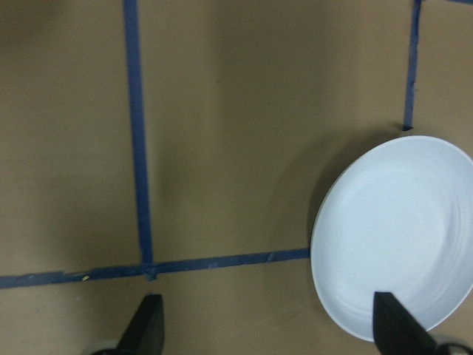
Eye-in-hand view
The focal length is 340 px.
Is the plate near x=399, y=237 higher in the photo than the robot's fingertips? yes
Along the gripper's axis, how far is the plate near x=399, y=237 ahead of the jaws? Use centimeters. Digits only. 18.4
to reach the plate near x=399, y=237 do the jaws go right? yes
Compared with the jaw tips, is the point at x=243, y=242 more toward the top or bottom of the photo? top
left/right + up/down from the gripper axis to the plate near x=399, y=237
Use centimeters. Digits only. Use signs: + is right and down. 14.8, 2.2
